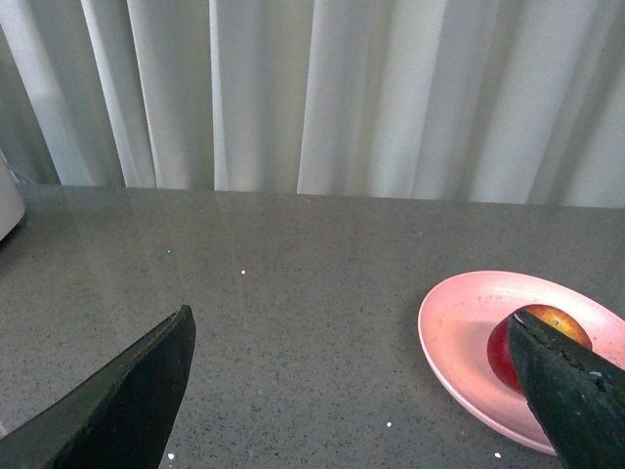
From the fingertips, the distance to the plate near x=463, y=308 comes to 15.7in.
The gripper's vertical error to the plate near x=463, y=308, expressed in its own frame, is 9.0in down.
